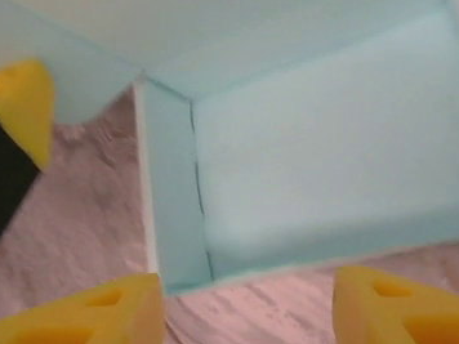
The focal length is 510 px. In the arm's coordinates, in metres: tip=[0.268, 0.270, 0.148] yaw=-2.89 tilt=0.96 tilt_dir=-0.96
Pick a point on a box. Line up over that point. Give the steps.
Box: at (344, 126)
Spot straight below the gripper: (399, 312)
Gap right in the picture ≈ -0.011 m
Gap up in the picture ≈ 0.080 m
Picture right, in the arm's axes = (cos(yaw), sin(yaw)) = (cos(-2.89), sin(-2.89)) = (-0.969, -0.249)
Picture up, in the arm's axes = (-sin(yaw), cos(yaw)) = (0.249, -0.969)
Move = gap right × picture right + gap up × picture up = -0.011 × (-0.969, -0.249) + 0.080 × (0.249, -0.969) = (0.031, -0.075) m
Target = tip + move = (0.268, 0.270) + (0.031, -0.075) = (0.299, 0.195) m
Length of the move = √(0.031² + (-0.075)²) = 0.081 m
Lined up before moving (within 0.02 m)? 0.081 ≥ 0.02, so no
